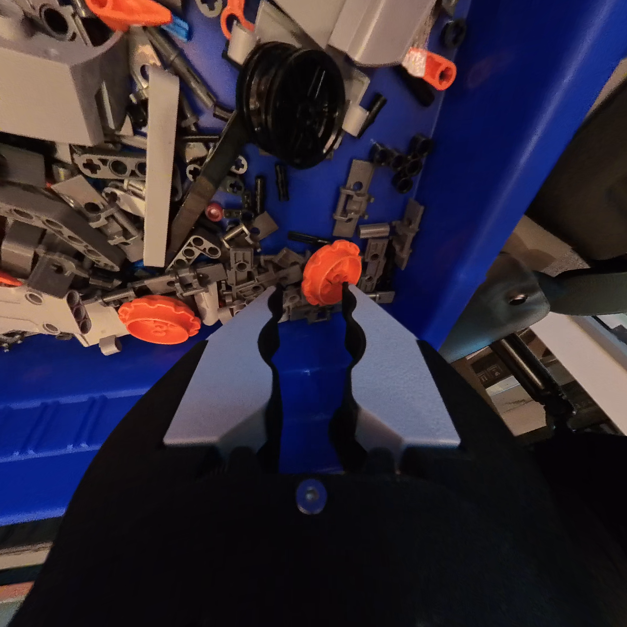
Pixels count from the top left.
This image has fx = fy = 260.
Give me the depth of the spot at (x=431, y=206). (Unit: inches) 4.9
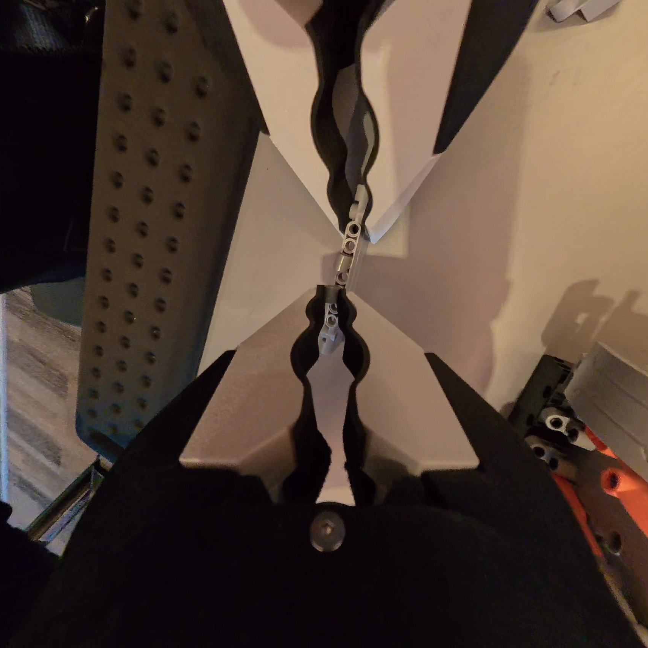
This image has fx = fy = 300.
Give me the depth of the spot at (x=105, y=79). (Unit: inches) 6.8
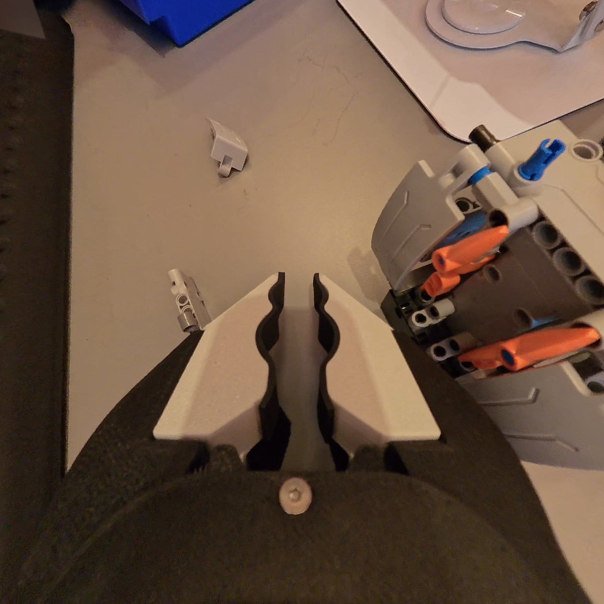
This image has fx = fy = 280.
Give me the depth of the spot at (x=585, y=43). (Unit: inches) 8.2
